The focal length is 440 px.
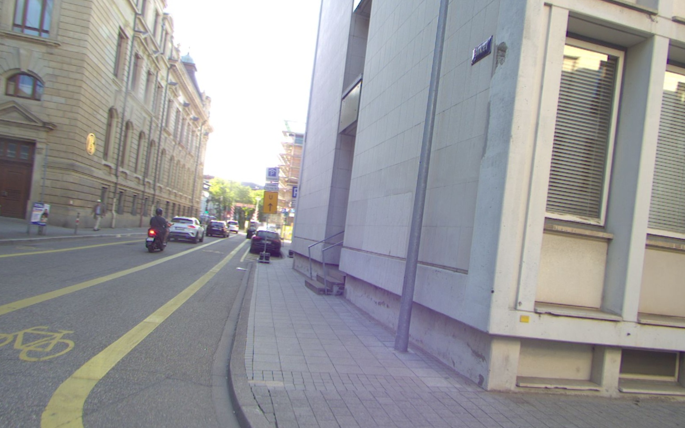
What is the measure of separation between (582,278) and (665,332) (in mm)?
1055

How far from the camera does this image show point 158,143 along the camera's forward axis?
4028 cm

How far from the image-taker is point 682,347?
499 cm

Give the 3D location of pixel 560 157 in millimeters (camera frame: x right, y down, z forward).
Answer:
(2406, -592, 4987)

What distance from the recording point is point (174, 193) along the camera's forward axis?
5004 cm

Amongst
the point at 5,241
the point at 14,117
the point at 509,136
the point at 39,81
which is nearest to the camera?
the point at 509,136

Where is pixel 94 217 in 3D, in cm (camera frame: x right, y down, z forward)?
(-1510, 23, 2628)

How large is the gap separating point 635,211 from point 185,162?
53932mm

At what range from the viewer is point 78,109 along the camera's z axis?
75.8 ft

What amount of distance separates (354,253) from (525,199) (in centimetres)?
491

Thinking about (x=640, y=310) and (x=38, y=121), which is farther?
(x=38, y=121)

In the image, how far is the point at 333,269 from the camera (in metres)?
11.6

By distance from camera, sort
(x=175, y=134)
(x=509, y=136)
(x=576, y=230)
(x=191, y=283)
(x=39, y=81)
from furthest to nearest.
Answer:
(x=175, y=134) → (x=39, y=81) → (x=191, y=283) → (x=576, y=230) → (x=509, y=136)

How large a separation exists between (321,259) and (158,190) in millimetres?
35557

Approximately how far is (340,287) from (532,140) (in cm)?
644

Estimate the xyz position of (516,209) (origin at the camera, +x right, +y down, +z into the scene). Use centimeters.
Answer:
(174, -4, 449)

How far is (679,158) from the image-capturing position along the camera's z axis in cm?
544

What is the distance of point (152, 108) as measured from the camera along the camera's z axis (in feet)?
121

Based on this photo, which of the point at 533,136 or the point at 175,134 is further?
the point at 175,134

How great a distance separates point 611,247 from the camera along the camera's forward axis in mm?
5078

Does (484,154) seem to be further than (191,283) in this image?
No

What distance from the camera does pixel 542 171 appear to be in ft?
14.9

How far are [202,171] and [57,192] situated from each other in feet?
142
